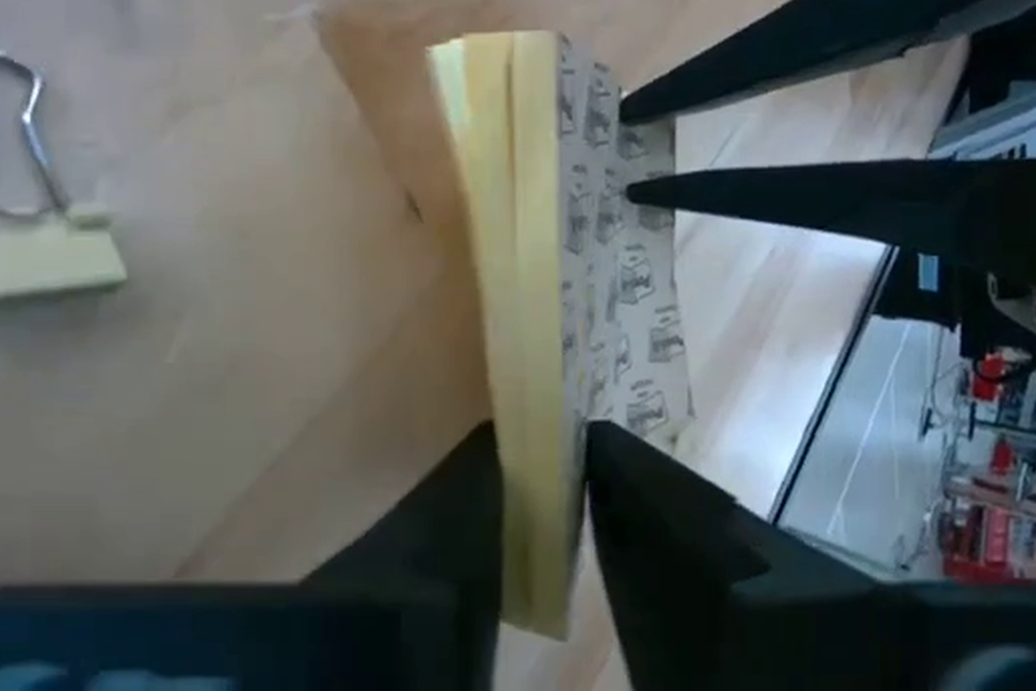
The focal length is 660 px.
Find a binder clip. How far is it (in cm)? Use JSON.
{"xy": [31, 250], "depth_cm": 6.8}
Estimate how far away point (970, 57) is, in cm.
41.0
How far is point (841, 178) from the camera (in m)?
0.107
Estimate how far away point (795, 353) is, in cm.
26.1
